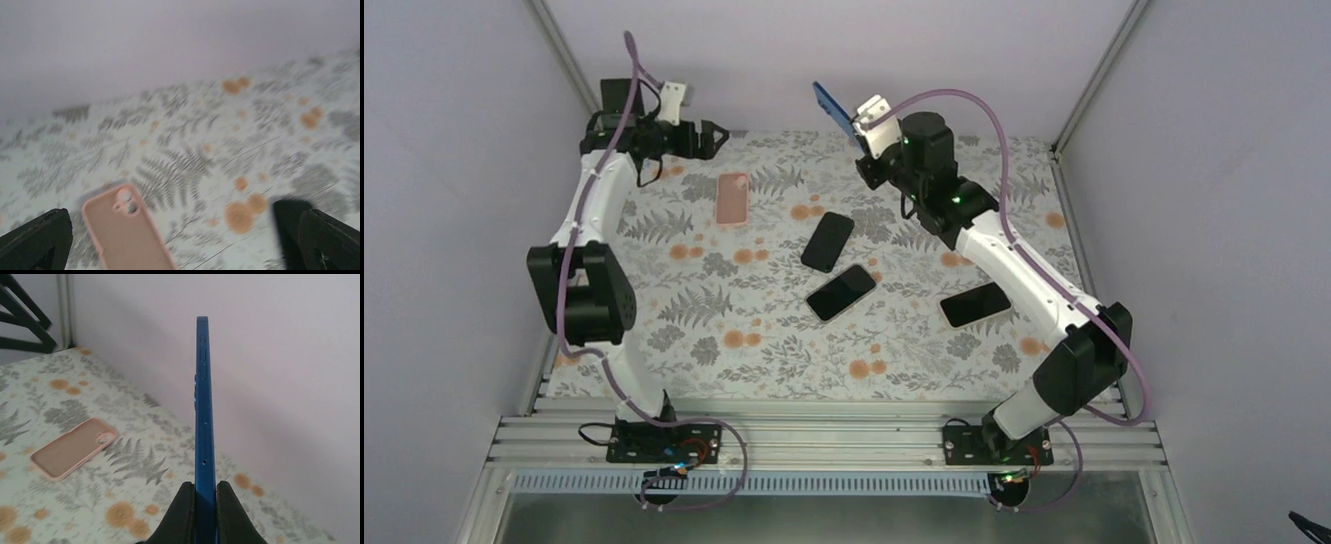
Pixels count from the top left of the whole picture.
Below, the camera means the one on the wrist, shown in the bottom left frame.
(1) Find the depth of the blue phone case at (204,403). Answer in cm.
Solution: Approx. 10.7 centimetres.
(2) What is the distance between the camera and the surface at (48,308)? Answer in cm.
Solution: Approx. 68.1 centimetres.
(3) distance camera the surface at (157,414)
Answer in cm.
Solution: Approx. 62.3 centimetres.
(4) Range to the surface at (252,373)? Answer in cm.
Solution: Approx. 44.8 centimetres.
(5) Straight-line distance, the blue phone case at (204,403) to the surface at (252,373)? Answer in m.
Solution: Approx. 0.370 metres.
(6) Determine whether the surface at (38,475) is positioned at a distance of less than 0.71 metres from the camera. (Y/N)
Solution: Y.
